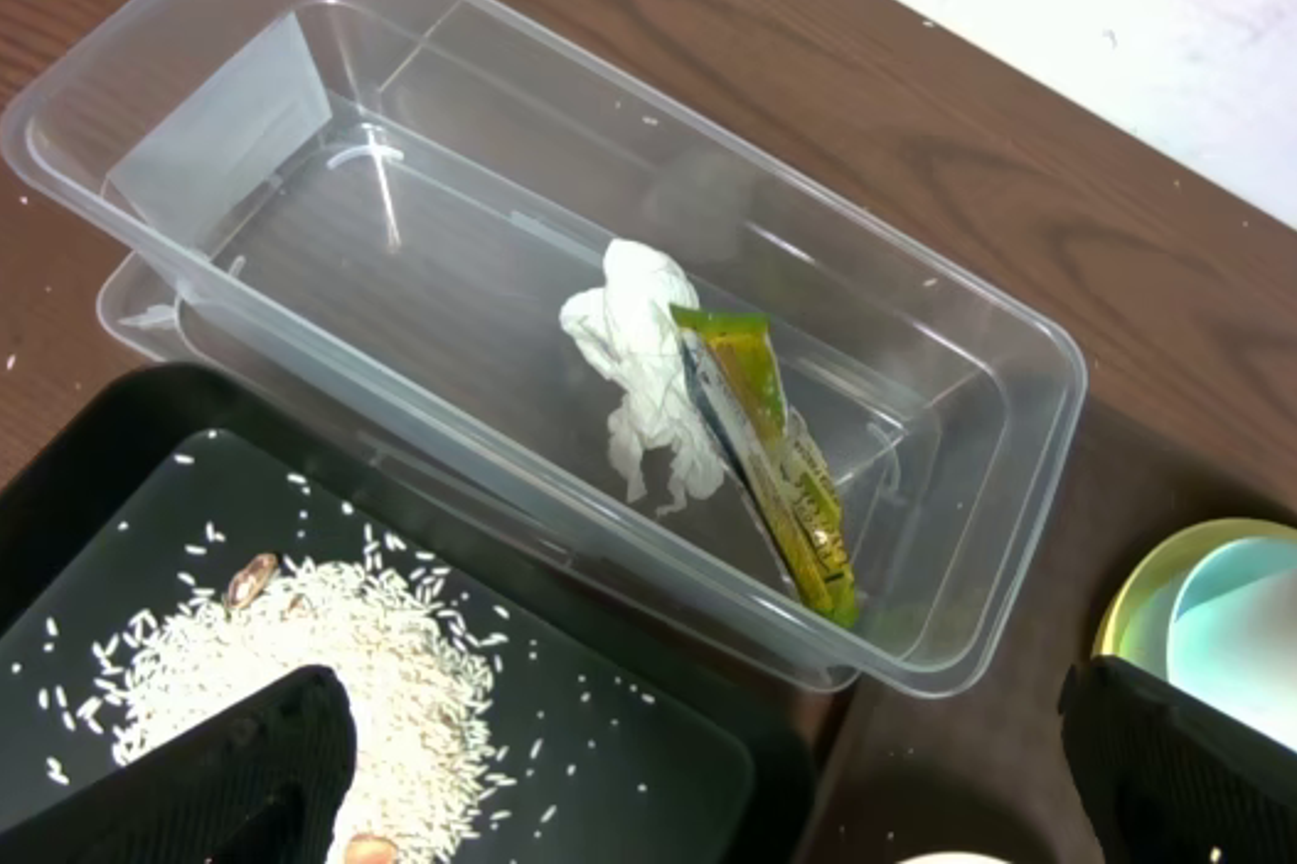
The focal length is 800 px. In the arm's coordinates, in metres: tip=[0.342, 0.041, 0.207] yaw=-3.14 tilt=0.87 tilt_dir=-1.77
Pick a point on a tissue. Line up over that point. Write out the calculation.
Tissue: at (643, 382)
Going straight down, the gripper lands at: (561, 734)
Gap right in the image ≈ 0.018 m
Gap up in the image ≈ 0.124 m
Image right, in the arm's axes = (cos(yaw), sin(yaw)) = (cos(-3.14), sin(-3.14)) = (-1.000, -0.002)
Image up, in the arm's axes = (-sin(yaw), cos(yaw)) = (0.002, -1.000)
Move = gap right × image right + gap up × image up = 0.018 × (-1.000, -0.002) + 0.124 × (0.002, -1.000) = (-0.018, -0.124) m
New position = tip + move = (0.342, 0.041) + (-0.018, -0.124) = (0.324, -0.083) m
Length of the move = √((-0.018)² + (-0.124)²) = 0.125 m
Lined up already (within 0.02 m)? 0.125 ≥ 0.02, so no
